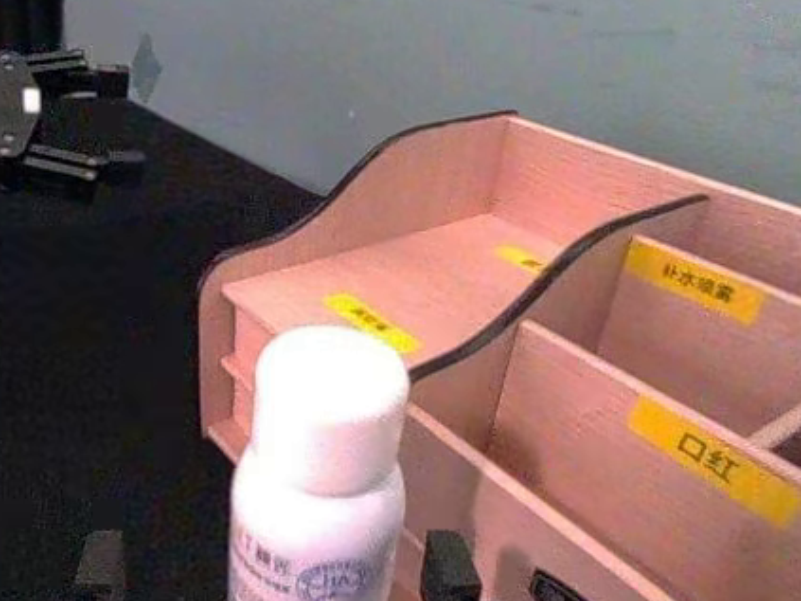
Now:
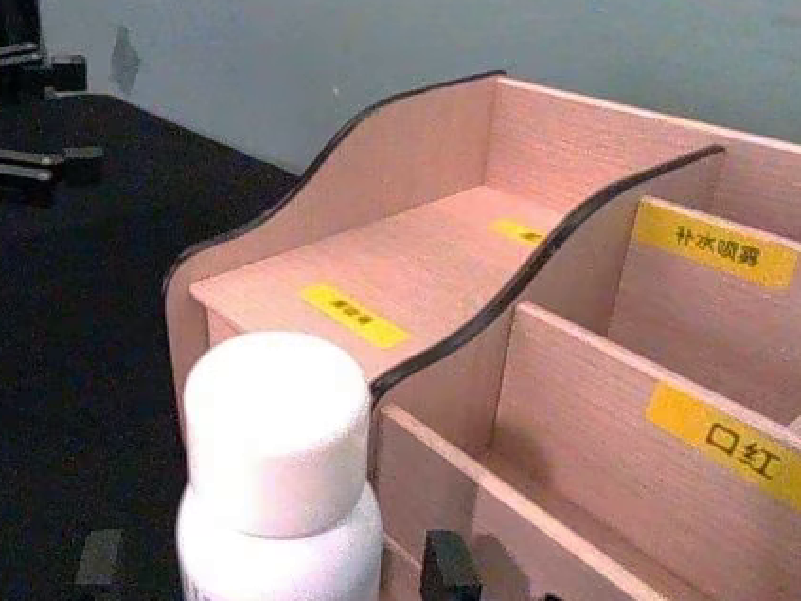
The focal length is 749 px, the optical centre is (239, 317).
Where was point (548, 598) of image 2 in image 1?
[537, 572]
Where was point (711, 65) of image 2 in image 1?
[700, 119]
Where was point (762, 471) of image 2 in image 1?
[723, 475]
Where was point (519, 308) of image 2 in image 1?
[522, 324]
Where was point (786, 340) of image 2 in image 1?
[751, 368]
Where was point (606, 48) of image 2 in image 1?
[607, 96]
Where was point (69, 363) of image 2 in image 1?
[92, 352]
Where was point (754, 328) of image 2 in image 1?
[725, 356]
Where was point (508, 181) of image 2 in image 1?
[513, 212]
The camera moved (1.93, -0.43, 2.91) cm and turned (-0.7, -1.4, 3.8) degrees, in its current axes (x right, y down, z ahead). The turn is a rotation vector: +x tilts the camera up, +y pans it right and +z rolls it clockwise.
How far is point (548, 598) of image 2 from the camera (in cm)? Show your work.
In image 1: (537, 572)
Lens distortion: small
With the camera's turn undone = (537, 572) rotated by (0.7, 1.4, -3.8) degrees = (573, 543)
Disparity in y = 543 - 598 = -55 px
Pixels from centre = 543 - 317 = 226 px
Depth = (focal length * move down - pixels from centre * move ahead) / disparity = (749 * (-0.43) - 226 * 2.91) / (-55) = (-322.07 - 657.66) / (-55) = -979.73 / (-55) = 17.8 cm
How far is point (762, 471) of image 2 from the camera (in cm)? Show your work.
In image 1: (723, 475)
Lens distortion: small
With the camera's turn undone = (723, 475) rotated by (0.7, 1.4, -3.8) degrees = (758, 435)
Disparity in y = 435 - 471 = -36 px
Pixels from centre = 435 - 317 = 118 px
Depth = (focal length * move down - pixels from centre * move ahead) / disparity = (749 * (-0.43) - 118 * 2.91) / (-36) = (-322.07 - 343.38) / (-36) = -665.45 / (-36) = 18.5 cm
